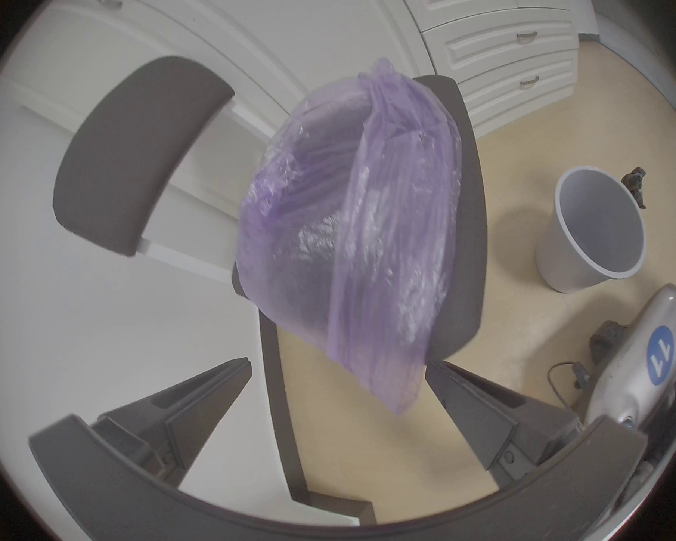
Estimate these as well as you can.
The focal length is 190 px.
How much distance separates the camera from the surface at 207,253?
71.8 centimeters

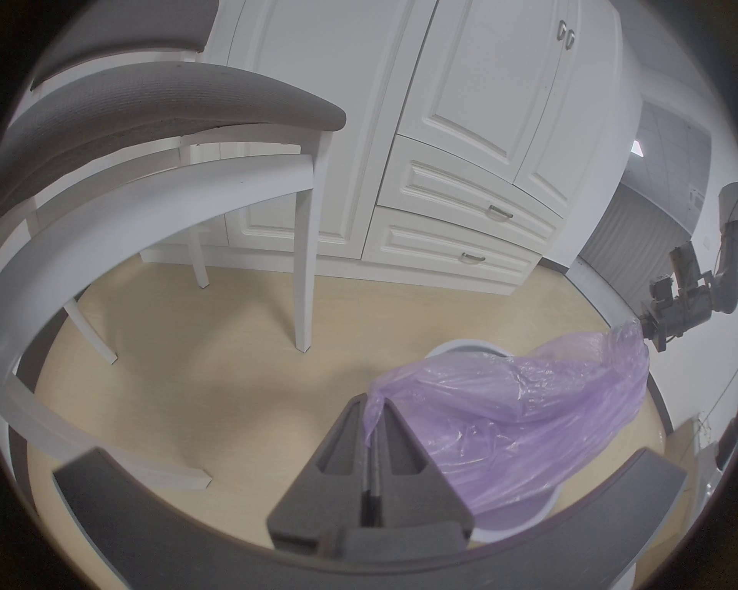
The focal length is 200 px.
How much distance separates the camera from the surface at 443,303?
69.7 centimeters

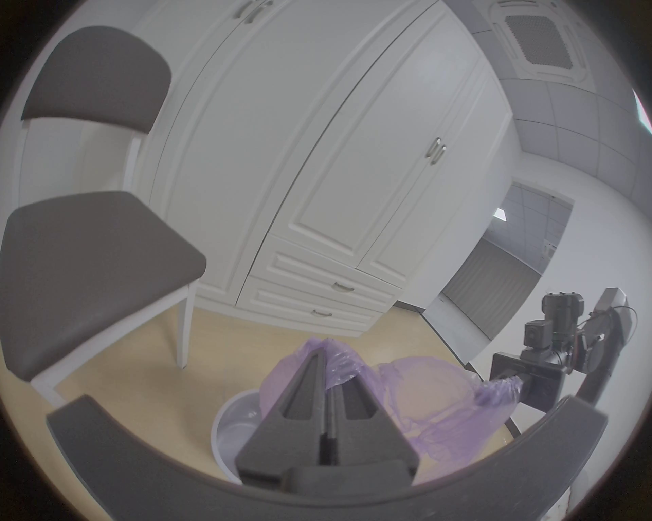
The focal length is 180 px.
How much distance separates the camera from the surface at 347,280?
77.0 centimeters

